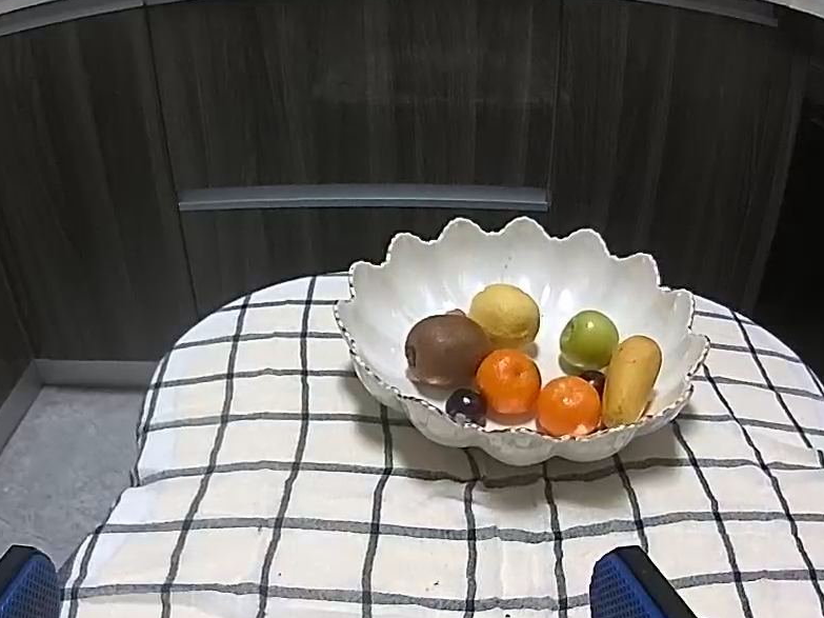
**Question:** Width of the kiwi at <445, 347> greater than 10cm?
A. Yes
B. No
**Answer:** B. No

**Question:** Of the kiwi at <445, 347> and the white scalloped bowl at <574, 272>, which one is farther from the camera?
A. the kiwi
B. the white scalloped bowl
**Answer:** B. the white scalloped bowl

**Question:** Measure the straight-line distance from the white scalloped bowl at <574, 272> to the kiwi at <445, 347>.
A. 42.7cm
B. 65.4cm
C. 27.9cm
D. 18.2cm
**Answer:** D. 18.2cm

